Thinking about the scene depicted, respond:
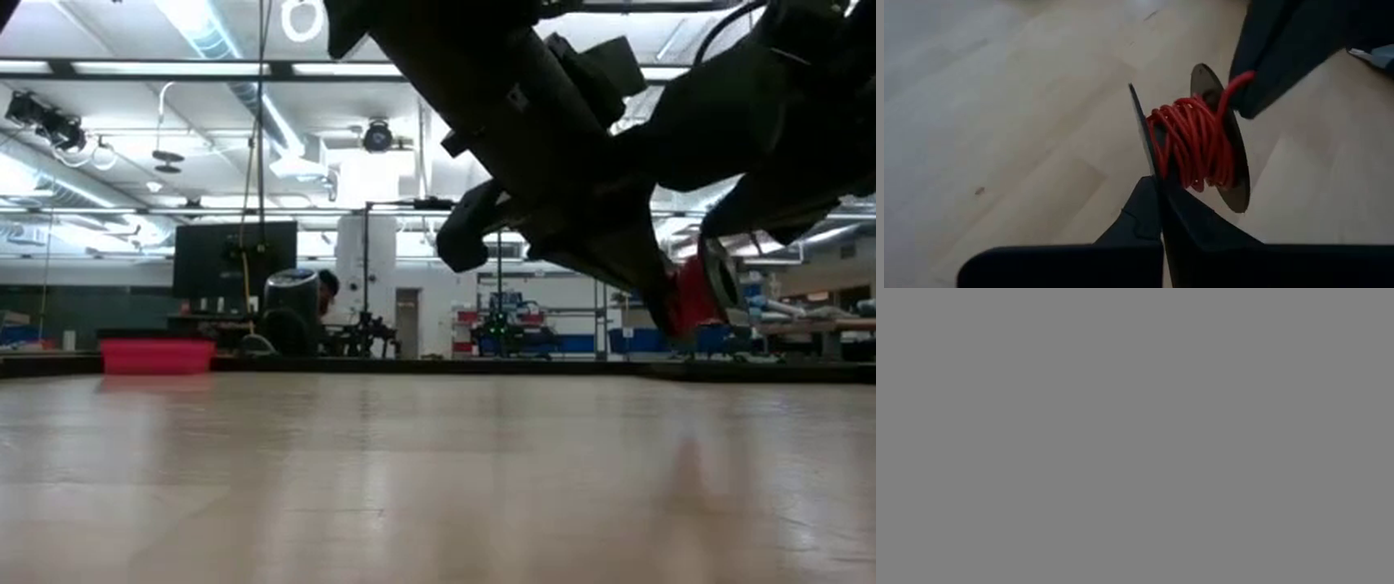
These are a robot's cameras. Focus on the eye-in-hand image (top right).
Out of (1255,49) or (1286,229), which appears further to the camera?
(1286,229)

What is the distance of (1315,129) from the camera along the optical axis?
210mm

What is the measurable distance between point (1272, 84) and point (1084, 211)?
4.84 inches

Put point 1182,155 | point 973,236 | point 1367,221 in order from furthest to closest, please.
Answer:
point 1367,221 > point 973,236 > point 1182,155

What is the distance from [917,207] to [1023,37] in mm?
157

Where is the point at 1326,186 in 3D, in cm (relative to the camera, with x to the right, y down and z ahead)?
(13.2, 3.0, 18.4)

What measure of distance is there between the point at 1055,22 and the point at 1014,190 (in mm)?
167

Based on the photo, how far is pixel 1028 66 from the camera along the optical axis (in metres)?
0.22

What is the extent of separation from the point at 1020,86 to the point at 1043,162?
0.233 feet

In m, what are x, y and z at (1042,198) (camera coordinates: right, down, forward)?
(-0.059, 0.033, 0.161)

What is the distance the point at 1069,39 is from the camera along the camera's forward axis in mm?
237

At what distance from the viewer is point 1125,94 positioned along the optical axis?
8.26 inches

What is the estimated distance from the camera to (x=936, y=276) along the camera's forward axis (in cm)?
13.6

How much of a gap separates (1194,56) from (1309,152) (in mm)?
124

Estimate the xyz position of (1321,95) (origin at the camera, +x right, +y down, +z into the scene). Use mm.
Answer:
(161, -43, 231)

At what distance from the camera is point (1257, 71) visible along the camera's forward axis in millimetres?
83

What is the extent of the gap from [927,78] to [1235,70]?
22.6 cm

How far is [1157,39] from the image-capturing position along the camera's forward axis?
248mm

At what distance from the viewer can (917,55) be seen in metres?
0.21

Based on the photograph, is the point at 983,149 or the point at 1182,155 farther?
the point at 983,149

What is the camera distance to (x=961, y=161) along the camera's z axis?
16.9 centimetres

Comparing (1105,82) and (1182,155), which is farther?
(1105,82)

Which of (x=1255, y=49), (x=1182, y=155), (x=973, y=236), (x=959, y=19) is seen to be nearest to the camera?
(x=1255, y=49)
